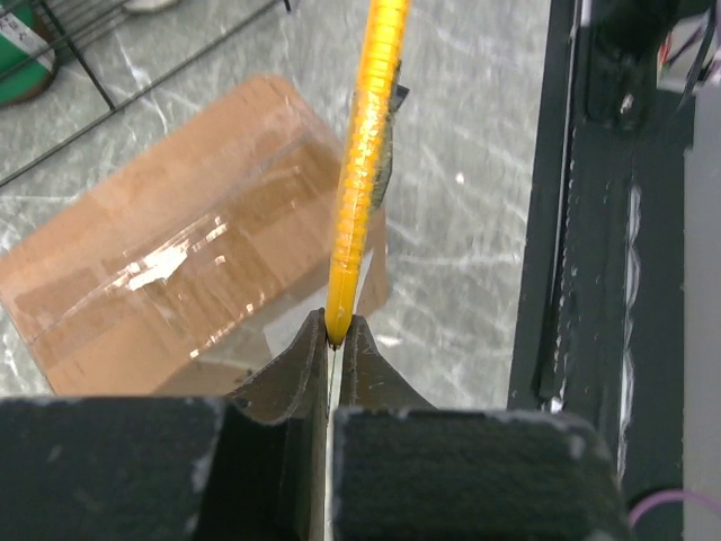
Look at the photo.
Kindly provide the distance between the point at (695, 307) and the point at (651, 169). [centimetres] Looks like 14.2 centimetres.
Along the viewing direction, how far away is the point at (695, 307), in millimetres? It's roughly 413 millimetres from the lens.
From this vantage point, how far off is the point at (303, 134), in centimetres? Approximately 21.0 centimetres.
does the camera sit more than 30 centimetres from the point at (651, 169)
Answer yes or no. yes
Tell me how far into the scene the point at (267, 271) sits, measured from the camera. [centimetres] Maybe 19.8 centimetres.
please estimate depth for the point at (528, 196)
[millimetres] Close to 442 millimetres.
